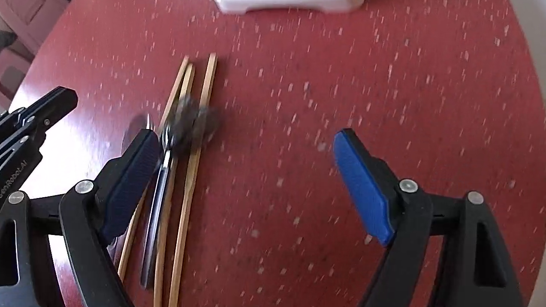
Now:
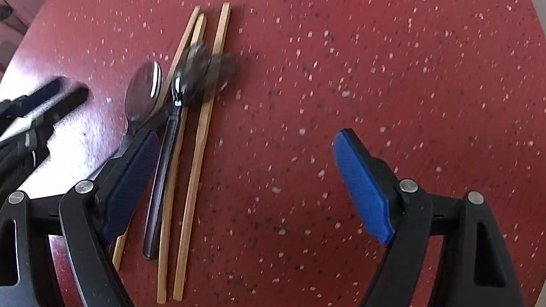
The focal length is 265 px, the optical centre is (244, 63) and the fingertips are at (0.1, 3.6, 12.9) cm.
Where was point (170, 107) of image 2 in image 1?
[161, 156]
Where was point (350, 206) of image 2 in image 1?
[322, 251]
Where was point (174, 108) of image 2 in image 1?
[165, 158]
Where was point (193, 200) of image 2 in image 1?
[183, 239]
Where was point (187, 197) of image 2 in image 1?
[178, 237]
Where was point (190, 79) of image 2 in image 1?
[179, 130]
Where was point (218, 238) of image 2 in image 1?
[205, 273]
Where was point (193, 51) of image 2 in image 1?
[182, 103]
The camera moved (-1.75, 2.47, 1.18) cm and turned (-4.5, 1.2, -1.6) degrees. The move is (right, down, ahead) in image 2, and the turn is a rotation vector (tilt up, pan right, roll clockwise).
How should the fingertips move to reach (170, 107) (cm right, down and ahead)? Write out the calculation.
In image 1: (161, 156)
Lens distortion: too large to triangulate
Estimated depth ≈ 18.4 cm
Right of the camera ≈ -5.4 cm
Down from the camera ≈ 3.1 cm
Offset = (right, down, depth) - fingertips = (-5.4, 3.1, 18.4) - (0.1, 3.6, 12.9) = (-5.5, -0.5, 5.5) cm
Would closing now pinch that exact spot? no
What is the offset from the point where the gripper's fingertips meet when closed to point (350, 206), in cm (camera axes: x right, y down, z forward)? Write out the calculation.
In image 1: (322, 251)
Lens distortion: large, but it has little effect on this depth
With the camera's turn undone = (322, 251) rotated by (4.5, -1.2, 1.6) degrees = (308, 222)
Disparity in x = 308 - 350 = -42 px
Pixels from centre = 308 - 244 = 64 px
Depth = (focal length * move right - pixels from centre * move ahead) / disparity = (265 * (-1.75) - 64 * 1.18) / (-42) = (-463.75 - 75.52) / (-42) = -539.27 / (-42) = 12.8 cm
Right of the camera ≈ 6.2 cm
Down from the camera ≈ 8.3 cm
Offset = (right, down, depth) - fingertips = (6.2, 8.3, 12.8) - (0.1, 3.6, 12.9) = (6.1, 4.7, -0.1) cm
Would closing now pinch that exact spot? no
